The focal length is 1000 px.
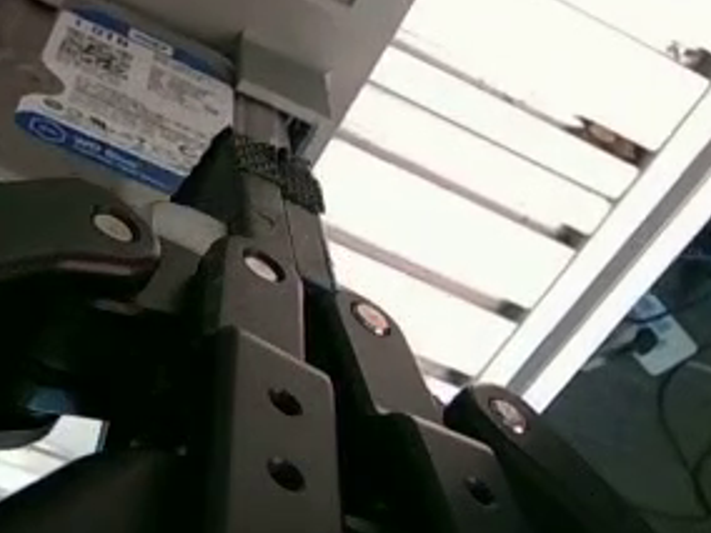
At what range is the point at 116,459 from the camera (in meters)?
0.090

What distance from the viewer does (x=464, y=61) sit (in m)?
0.363

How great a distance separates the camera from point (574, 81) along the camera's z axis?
373 mm

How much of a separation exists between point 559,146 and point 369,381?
11.25 inches

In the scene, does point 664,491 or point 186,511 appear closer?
point 186,511

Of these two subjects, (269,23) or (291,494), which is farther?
(269,23)

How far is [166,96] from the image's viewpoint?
28.3cm

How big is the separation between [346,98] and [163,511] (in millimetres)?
284

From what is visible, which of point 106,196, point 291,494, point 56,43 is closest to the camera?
point 291,494

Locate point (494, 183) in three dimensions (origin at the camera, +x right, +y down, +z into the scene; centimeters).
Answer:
(5.1, -3.2, 39.3)

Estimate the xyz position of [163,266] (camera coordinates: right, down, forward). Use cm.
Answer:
(-2.4, 0.0, 12.3)

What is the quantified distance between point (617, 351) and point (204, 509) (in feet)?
4.863

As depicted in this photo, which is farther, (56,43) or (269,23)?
(269,23)

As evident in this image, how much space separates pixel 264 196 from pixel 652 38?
255 millimetres

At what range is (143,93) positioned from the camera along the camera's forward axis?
27.6 centimetres

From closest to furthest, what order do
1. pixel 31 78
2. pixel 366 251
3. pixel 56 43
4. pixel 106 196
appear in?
1. pixel 106 196
2. pixel 31 78
3. pixel 56 43
4. pixel 366 251

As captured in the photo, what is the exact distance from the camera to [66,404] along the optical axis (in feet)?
0.358

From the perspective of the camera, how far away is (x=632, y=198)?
1.321ft

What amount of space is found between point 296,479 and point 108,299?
35 mm

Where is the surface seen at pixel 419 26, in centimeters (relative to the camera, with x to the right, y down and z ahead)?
(2.1, -8.4, 35.3)

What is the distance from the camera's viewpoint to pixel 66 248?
0.104 metres

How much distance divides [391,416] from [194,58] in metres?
0.232

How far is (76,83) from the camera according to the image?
26.0 cm
